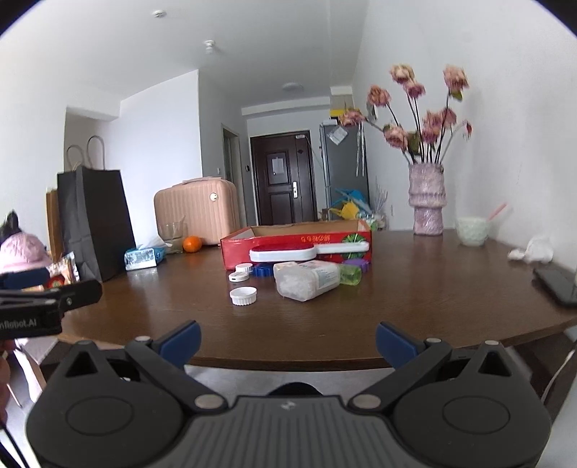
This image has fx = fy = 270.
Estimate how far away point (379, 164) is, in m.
2.462
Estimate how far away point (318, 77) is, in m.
3.324
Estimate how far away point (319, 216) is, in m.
5.024
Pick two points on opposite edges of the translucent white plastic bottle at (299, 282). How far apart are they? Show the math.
Actual span ≈ 10.0 cm
Edge pixels: (276, 288), (339, 273)
Apparent span = √((339 − 276)² + (288 − 273)²) = 65 px
